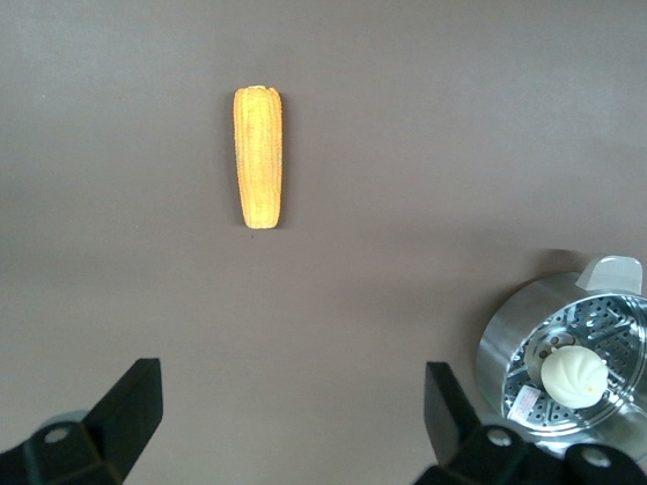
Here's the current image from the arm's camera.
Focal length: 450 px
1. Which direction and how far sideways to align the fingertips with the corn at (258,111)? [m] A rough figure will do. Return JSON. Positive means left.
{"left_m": 0.06}
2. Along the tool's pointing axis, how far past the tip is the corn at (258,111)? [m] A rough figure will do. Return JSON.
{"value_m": 0.31}
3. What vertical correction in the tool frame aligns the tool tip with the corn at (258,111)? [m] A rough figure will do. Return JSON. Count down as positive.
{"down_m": -0.12}
